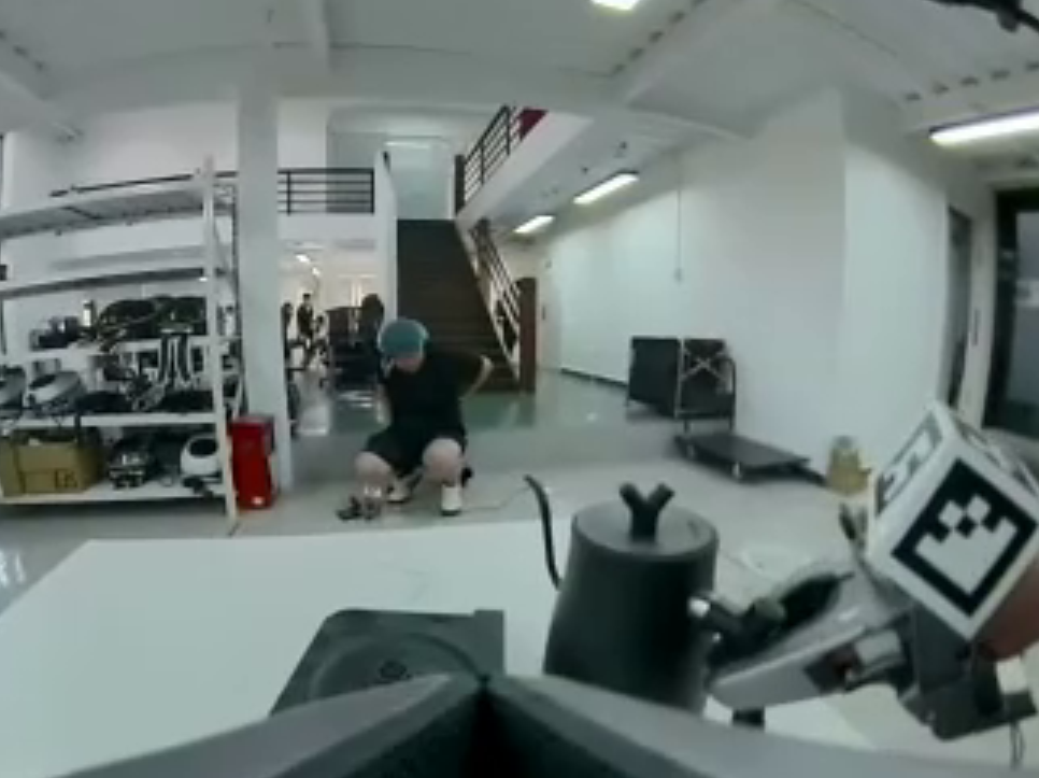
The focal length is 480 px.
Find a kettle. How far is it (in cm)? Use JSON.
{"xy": [634, 598], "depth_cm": 27.6}
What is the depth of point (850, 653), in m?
0.18
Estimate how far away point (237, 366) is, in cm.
292.5
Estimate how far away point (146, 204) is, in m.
2.36
